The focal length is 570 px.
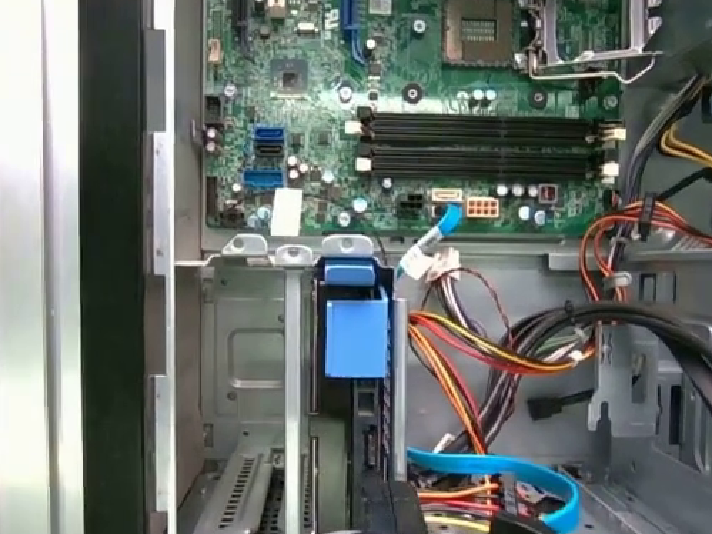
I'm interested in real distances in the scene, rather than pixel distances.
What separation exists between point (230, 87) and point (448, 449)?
0.758 ft

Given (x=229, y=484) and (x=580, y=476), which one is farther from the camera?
(x=580, y=476)

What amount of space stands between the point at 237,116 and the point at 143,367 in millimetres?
195

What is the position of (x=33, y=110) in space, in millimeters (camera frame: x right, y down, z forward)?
(-195, -94, 340)

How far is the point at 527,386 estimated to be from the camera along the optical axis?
1.158 feet

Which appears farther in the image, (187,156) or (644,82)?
(644,82)

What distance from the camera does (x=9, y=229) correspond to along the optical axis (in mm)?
339

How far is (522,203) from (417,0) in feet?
0.44

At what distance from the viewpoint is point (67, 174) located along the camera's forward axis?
34.1 centimetres

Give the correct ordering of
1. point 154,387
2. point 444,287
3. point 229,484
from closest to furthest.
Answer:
point 154,387, point 229,484, point 444,287

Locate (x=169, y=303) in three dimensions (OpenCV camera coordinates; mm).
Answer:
(-59, 12, 177)

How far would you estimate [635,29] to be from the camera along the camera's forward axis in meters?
0.32

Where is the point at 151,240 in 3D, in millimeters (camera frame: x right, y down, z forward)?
(-64, -8, 176)

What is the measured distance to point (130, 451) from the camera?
0.17 meters

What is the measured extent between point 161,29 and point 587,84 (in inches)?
9.87

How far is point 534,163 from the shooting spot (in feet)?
1.09

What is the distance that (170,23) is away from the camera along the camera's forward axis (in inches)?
7.00

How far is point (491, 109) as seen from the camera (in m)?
0.34

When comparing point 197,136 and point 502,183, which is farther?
point 502,183

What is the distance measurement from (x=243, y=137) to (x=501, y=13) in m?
0.17

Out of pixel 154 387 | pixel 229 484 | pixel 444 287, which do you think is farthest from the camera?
pixel 444 287

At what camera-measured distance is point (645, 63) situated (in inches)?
12.57

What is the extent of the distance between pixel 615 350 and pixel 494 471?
111 millimetres
